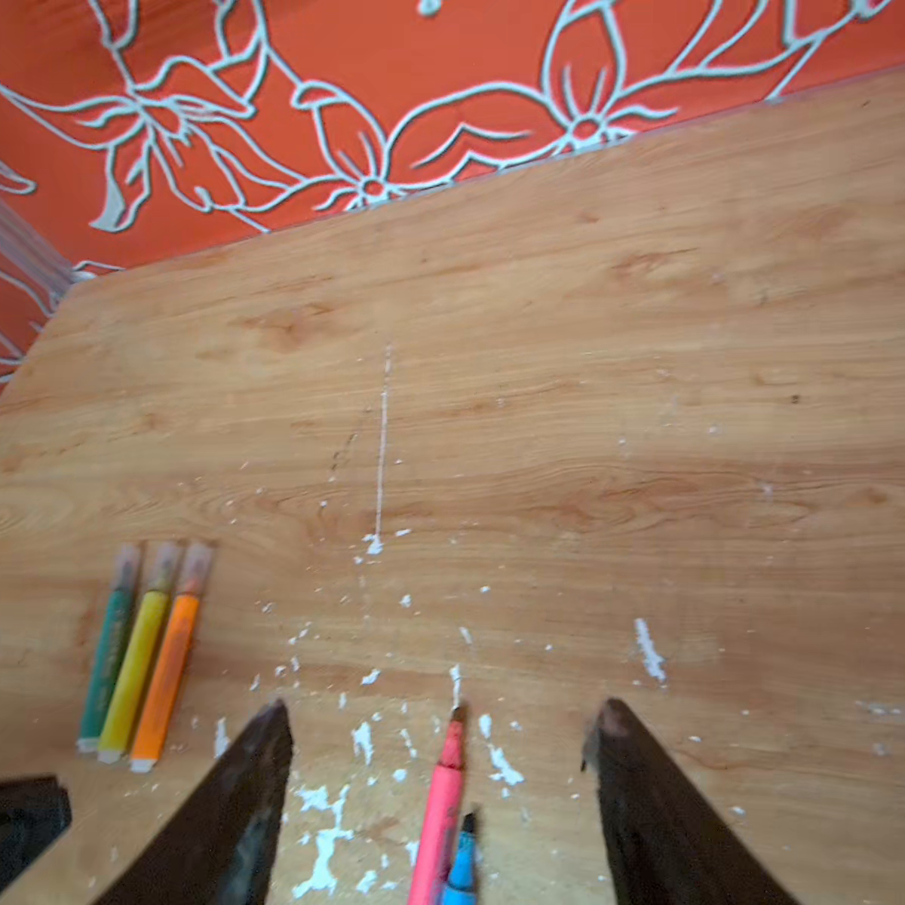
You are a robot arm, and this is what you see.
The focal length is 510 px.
> Pushed sideways the long way to the frame's border, which border does the yellow pen @ (130, 689) hit, right or left?
[1] right
[2] left
[1]
> Were both items moved onto the same ray from the camera without changing their distances, which would be the occluded one, the green pen @ (124, 586) or the pink pen @ (446, 786)?
[1] the green pen
[2] the pink pen
[1]
> Once the image is turned upside down by a half-turn rotation, is the pink pen @ (446, 786) on the left or right of the yellow pen @ (130, 689)?
[1] right
[2] left
[2]
> From the camera's point of view, which way should the gripper move to reach the green pen @ (124, 586), left or right?
[1] right
[2] left
[2]
> If the pink pen @ (446, 786) tows the green pen @ (124, 586) behind it, which way is the pair heading in the image, left or right?
[1] right
[2] left
[1]
> With y pointing up, when moving the mouse from the pink pen @ (446, 786) to the green pen @ (124, 586), is the vertical offset positive or negative?
[1] positive
[2] negative
[1]
